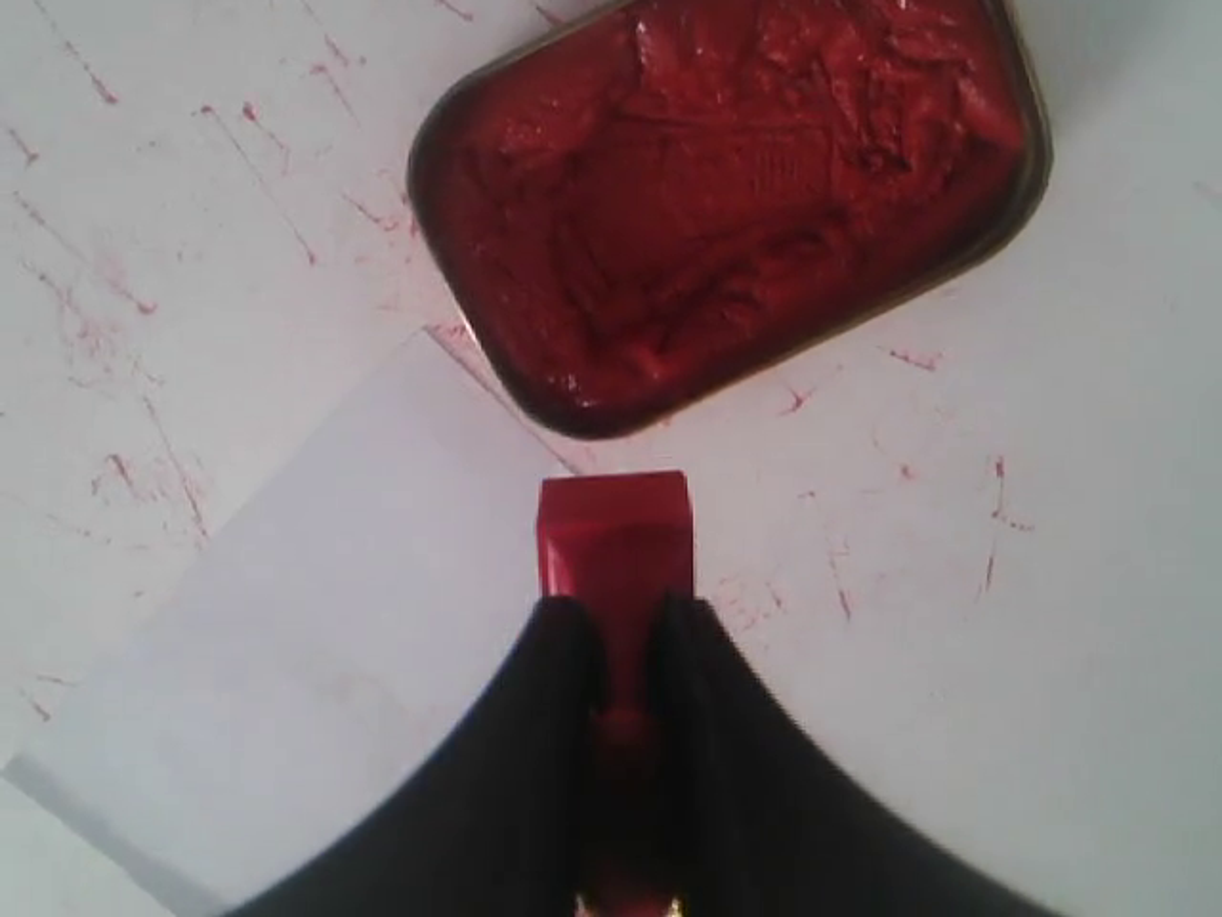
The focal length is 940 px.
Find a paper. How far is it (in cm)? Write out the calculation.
Pixel: (346, 619)
Edges: (123, 864), (520, 428)
Size in the image = sqrt((520 - 123)^2 + (864 - 428)^2) = 590 px
True size: about 15.5 cm
Distance from the camera = focal length * true size / size in the image = 940 * 15.5 / 590 = 24.7 cm
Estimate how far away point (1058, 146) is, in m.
0.230
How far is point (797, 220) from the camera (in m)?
0.221
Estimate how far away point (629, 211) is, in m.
0.218
